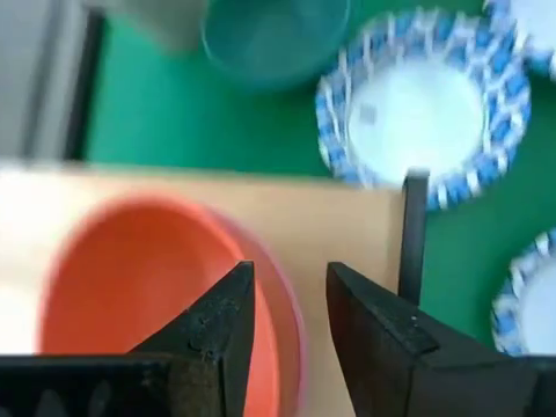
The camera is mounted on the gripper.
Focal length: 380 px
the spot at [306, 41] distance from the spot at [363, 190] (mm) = 248
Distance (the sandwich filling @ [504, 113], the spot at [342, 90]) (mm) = no sandwich filling in this image
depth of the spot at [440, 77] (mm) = 385
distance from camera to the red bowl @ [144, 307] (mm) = 247
